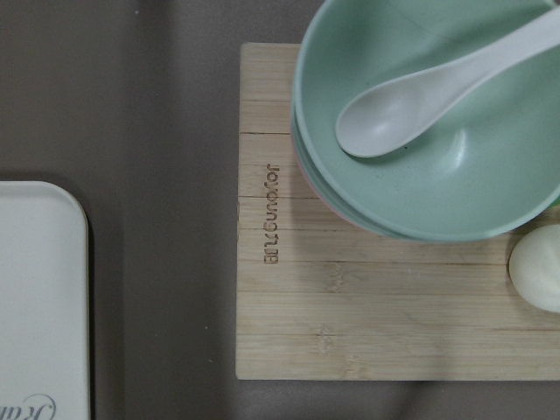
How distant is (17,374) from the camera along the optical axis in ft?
0.97

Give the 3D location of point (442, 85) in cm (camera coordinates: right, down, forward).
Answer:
(8.4, -6.4, 21.0)

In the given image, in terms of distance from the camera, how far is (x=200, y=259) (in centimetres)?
29.7

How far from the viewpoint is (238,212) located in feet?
0.95

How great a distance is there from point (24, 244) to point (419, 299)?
0.29 meters

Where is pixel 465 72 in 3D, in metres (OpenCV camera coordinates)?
(0.093, -0.069, 0.203)

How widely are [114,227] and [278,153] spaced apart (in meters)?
0.13

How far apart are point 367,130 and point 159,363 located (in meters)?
0.22

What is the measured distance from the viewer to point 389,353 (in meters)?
0.29

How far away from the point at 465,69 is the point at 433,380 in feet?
0.72

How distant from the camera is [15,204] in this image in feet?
0.96

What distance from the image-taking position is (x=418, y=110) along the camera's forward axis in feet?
0.71

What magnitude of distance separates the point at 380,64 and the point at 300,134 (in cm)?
8.1

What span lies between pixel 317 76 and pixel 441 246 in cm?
16.3

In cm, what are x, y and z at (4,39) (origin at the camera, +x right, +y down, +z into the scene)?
(-20.0, -12.2, 29.1)

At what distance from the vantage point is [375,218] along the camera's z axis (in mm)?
176

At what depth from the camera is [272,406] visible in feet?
0.99

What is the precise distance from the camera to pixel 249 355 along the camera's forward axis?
0.960 feet
